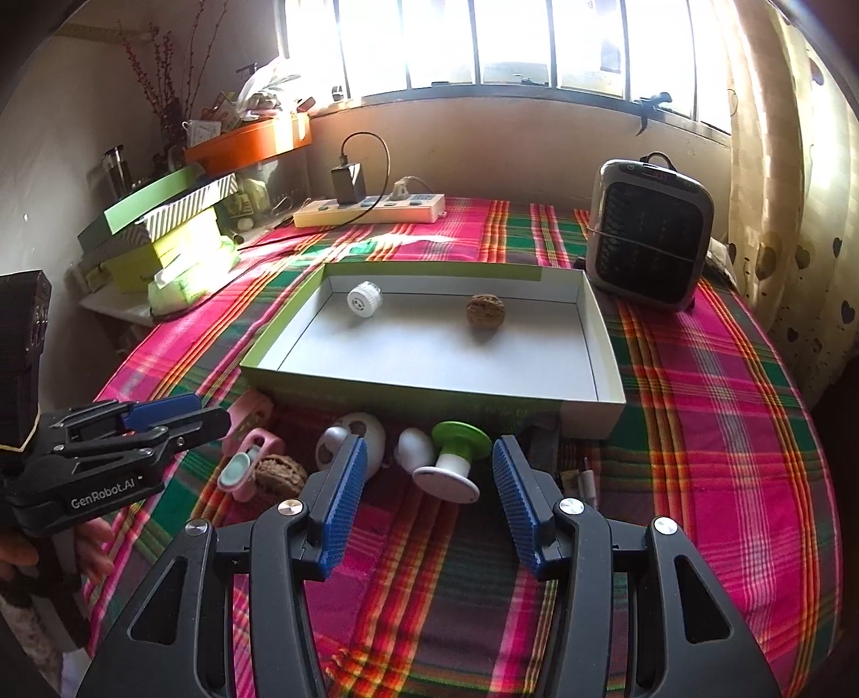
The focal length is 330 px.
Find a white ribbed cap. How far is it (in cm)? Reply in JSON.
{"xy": [363, 301], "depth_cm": 26.9}
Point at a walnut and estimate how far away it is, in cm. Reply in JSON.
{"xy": [485, 308], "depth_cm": 24.6}
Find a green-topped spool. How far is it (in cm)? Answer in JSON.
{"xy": [455, 455], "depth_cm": 15.6}
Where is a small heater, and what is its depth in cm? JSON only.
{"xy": [649, 246], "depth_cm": 22.4}
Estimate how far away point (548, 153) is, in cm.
48.4
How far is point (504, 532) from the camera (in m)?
0.146
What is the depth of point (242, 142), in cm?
43.5
